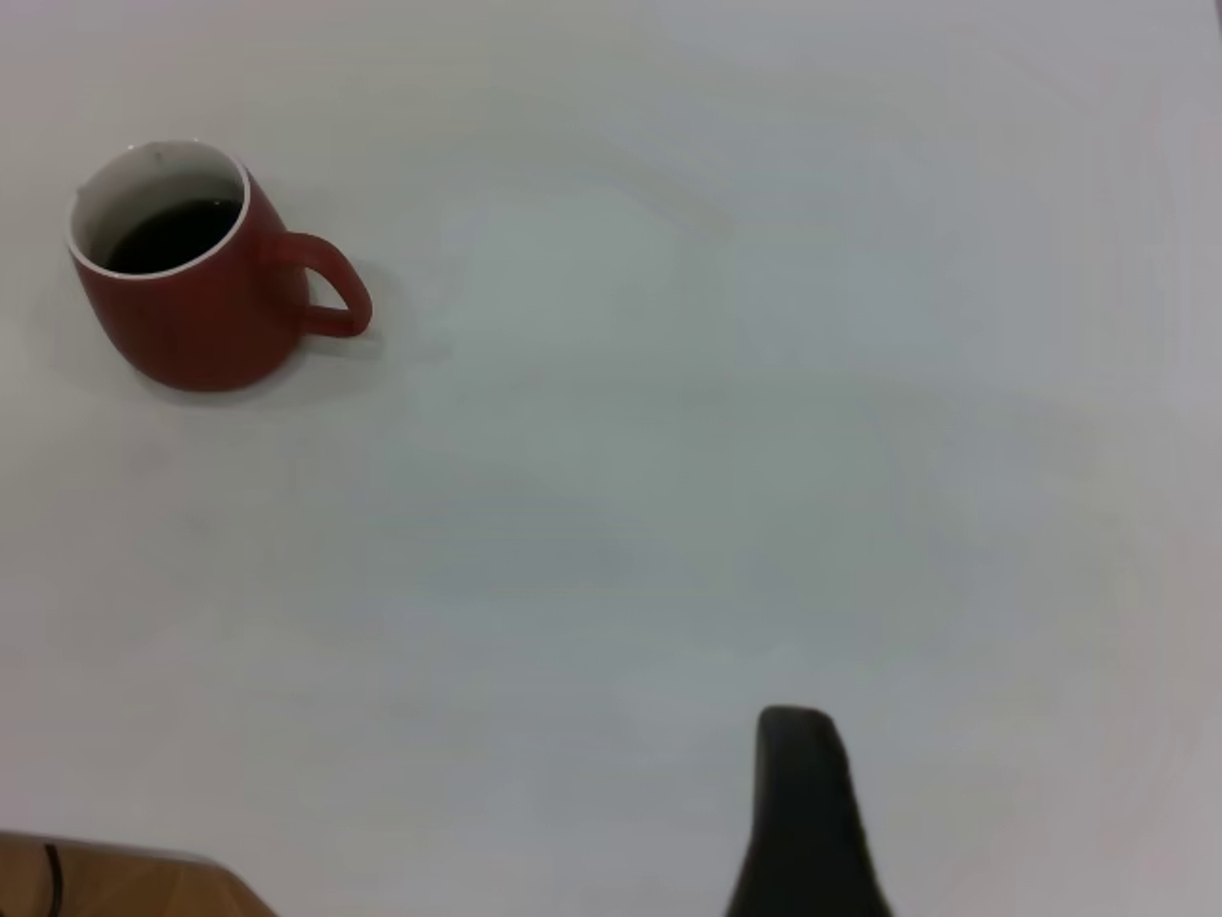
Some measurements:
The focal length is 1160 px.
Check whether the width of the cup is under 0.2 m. yes
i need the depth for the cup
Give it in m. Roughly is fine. roughly 0.52 m
